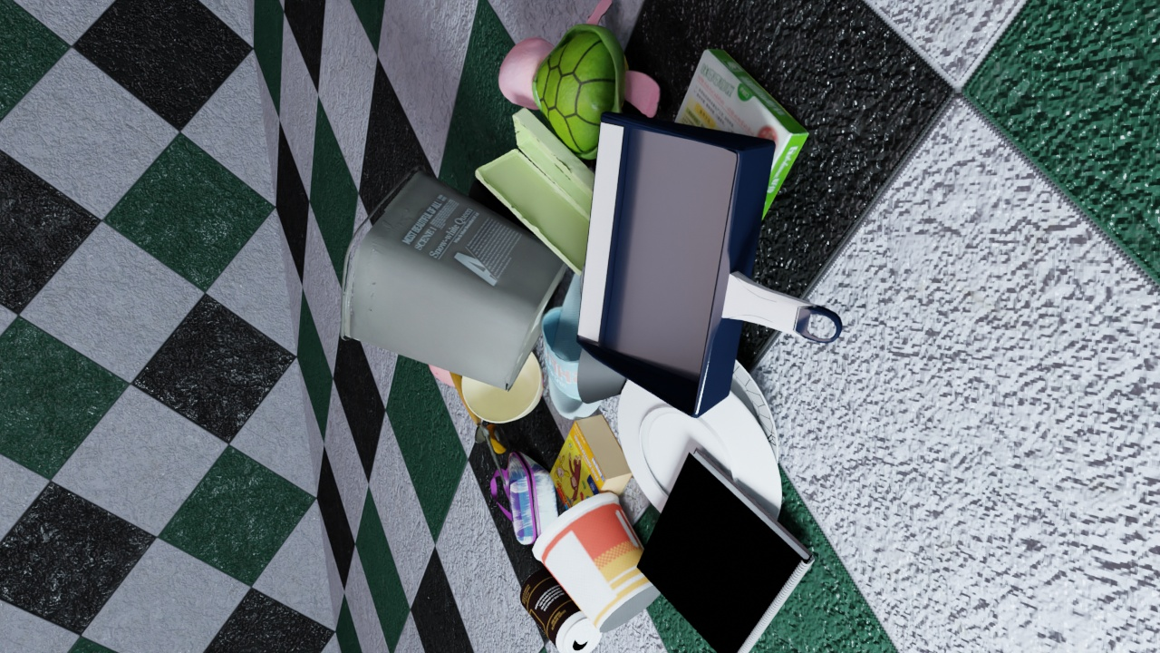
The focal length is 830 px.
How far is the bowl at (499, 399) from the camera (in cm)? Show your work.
Opposite edges: (463, 402), (542, 373)
Physical span parallel to the image plane ≈ 12.0 cm
Span in the image = √((542 - 463)² + (402 - 373)²) = 84 px
Depth = focal length × physical span / span in the image = 830 × 12.0 / 84 = 118.6 cm
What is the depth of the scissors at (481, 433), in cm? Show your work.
Opposite edges: (452, 372), (495, 493)
Physical span parallel to the image plane ≈ 18.8 cm
Span in the image = √((495 - 452)² + (493 - 372)²) = 128 px
Depth = focal length × physical span / span in the image = 830 × 18.8 / 128 = 121.9 cm
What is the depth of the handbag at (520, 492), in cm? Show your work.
Opposite edges: (508, 454), (548, 525)
Physical span parallel to the image plane ≈ 12.5 cm
Span in the image = √((548 - 508)² + (525 - 454)²) = 81 px
Depth = focal length × physical span / span in the image = 830 × 12.5 / 81 = 128.1 cm
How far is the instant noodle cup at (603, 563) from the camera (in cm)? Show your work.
Opposite edges: (567, 509), (636, 615)
Physical span parallel to the image plane ≈ 15.2 cm
Span in the image = √((636 - 567)² + (615 - 509)²) = 126 px
Depth = focal length × physical span / span in the image = 830 × 15.2 / 126 = 100.1 cm
